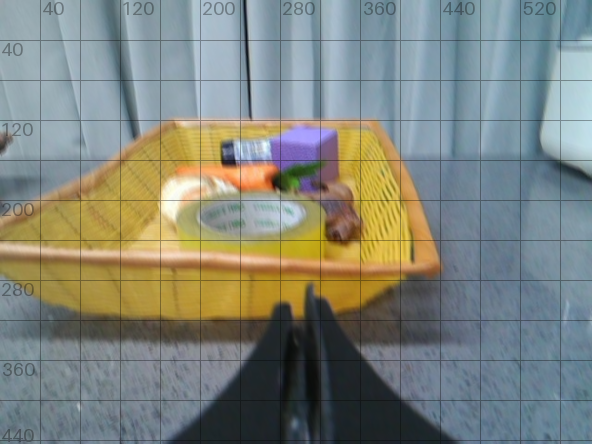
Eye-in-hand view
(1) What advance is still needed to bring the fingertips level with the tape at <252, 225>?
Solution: The forward distance from the fingertips along the tool axis to the tape at <252, 225> is 0.258 m.
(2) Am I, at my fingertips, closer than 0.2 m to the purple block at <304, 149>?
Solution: no
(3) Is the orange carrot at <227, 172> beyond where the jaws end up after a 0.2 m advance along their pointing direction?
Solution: yes
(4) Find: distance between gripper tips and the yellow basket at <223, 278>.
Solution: Measured at the fingertips, my distance to the yellow basket at <223, 278> is 0.155 m.
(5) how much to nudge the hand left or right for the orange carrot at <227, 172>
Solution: Seen from the wrist camera, the orange carrot at <227, 172> is offset from the fingertips by 0.081 m to the left.
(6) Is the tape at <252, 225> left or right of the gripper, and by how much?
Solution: For the fingers to line up with the tape at <252, 225>, the hand should shift 0.040 m to the left.
